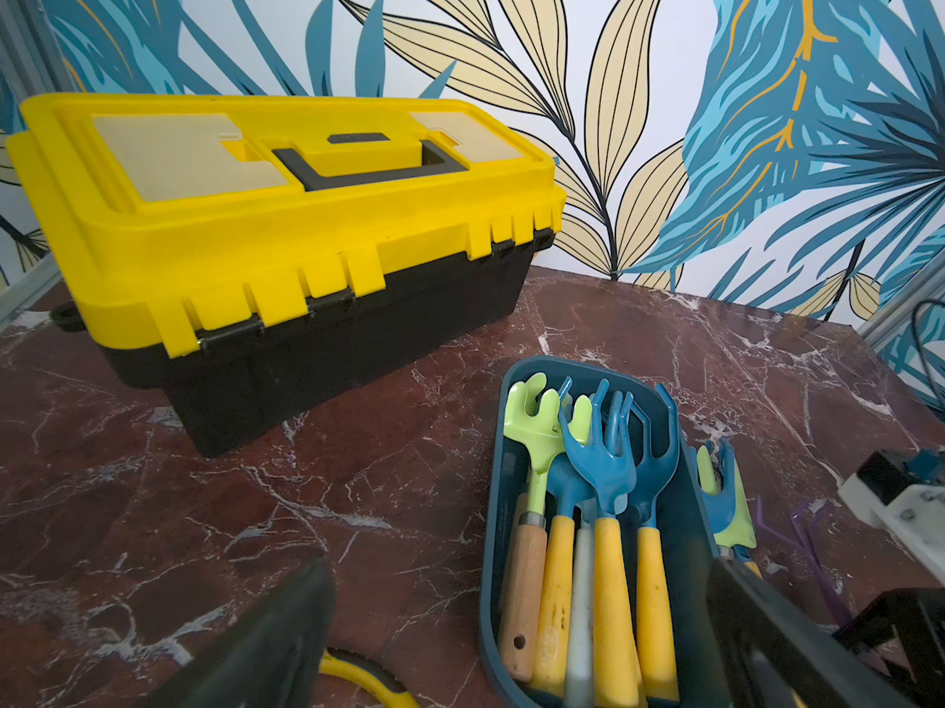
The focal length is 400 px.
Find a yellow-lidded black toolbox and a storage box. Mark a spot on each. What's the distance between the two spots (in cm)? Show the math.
Yellow-lidded black toolbox: pixel (295, 246), depth ≈ 22.8 cm
Storage box: pixel (494, 491), depth ≈ 26.4 cm
Difference across the image ≈ 18.2 cm
Depth difference = 26.4 − 22.8 = 3.6 cm
Straight-line distance = √(difference across the image² + depth difference²) = √(18.2² + 3.6²) = 18.6 cm
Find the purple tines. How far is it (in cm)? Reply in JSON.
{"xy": [806, 533], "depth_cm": 39.7}
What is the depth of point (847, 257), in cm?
65.0
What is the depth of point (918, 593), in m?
0.229
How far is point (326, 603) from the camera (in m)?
0.095
